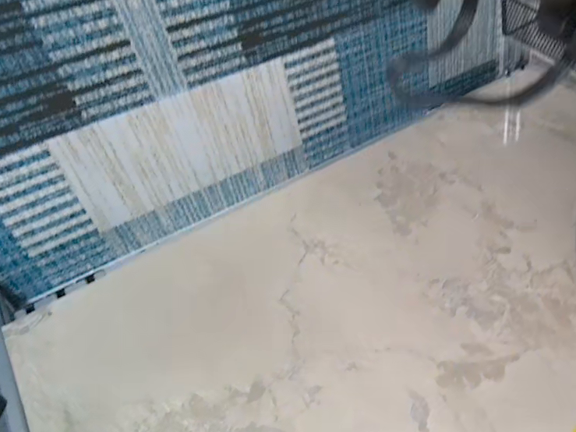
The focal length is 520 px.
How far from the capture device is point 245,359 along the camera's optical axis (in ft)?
1.587

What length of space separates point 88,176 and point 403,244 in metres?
0.338

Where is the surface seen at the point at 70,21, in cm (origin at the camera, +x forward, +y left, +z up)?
(57.7, 18.1, 15.8)

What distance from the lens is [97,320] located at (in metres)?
0.566

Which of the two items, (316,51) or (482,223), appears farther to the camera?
(316,51)

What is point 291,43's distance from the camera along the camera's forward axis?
66.7cm

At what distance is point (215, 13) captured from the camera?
61.9cm

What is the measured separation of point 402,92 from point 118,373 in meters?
0.495

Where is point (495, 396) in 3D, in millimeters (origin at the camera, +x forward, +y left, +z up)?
(388, -165, -135)

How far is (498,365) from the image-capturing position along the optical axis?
0.408 meters

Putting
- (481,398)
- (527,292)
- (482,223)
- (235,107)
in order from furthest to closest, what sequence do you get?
(235,107)
(482,223)
(527,292)
(481,398)

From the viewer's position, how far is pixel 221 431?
437 millimetres

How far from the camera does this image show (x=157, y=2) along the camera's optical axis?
0.596 m

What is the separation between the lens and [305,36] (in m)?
0.669

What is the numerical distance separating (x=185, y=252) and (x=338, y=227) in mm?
161

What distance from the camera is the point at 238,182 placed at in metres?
0.722

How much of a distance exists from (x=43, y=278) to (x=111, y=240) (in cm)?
7.8

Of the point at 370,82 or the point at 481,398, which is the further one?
the point at 370,82

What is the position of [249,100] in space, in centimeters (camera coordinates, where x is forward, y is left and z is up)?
(67.8, 3.5, 12.2)

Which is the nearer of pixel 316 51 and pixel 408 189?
pixel 408 189

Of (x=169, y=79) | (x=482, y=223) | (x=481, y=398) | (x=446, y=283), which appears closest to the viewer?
(x=481, y=398)

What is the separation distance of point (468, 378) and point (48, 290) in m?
0.492

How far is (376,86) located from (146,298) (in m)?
0.391
